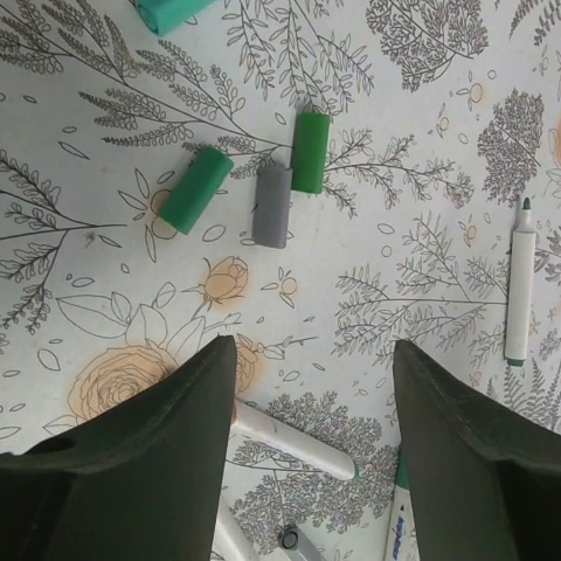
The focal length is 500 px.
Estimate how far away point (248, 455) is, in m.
0.230
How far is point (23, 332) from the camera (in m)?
0.160
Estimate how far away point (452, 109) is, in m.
0.242
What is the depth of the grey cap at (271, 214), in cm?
18.8
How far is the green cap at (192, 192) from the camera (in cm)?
16.9
